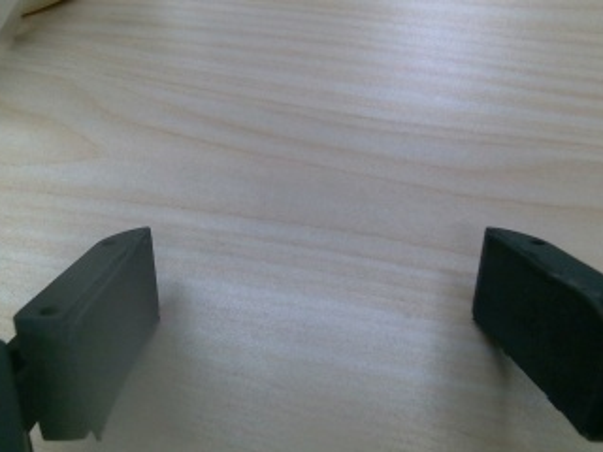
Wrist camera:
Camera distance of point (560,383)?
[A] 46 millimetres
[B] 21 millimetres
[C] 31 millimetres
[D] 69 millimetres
[D]
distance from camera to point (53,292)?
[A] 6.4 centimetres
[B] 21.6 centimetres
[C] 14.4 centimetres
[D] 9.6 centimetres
[A]
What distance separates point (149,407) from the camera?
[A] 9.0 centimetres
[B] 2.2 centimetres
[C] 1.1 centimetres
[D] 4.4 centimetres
[A]
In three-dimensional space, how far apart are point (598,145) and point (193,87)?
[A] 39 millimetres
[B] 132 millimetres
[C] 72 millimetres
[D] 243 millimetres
[B]
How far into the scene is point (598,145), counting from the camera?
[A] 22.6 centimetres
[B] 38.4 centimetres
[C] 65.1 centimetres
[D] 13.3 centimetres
[D]
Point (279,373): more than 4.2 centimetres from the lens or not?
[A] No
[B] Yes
[B]
